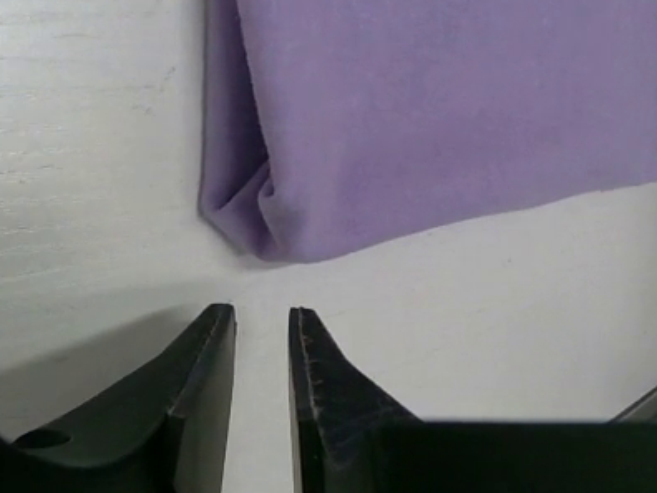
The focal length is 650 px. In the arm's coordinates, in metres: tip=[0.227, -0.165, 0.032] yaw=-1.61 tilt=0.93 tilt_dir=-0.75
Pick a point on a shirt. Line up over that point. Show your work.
Shirt: pixel (462, 27)
Where the gripper would land: (208, 301)
Error right in the picture ≈ 0.086 m
Error up in the picture ≈ 0.070 m
Picture right, in the arm's axes = (cos(yaw), sin(yaw)) = (cos(-1.61), sin(-1.61)) = (-0.039, -0.999)
Picture up, in the arm's axes = (-sin(yaw), cos(yaw)) = (0.999, -0.039)
Move = error right × picture right + error up × picture up = 0.086 × (-0.039, -0.999) + 0.070 × (0.999, -0.039) = (0.067, -0.089) m
New position = tip + move = (0.227, -0.165) + (0.067, -0.089) = (0.294, -0.254) m
Distance to move = √(0.067² + (-0.089)²) = 0.111 m
Lined up before moving (within 0.02 m)? 0.111 ≥ 0.02, so no
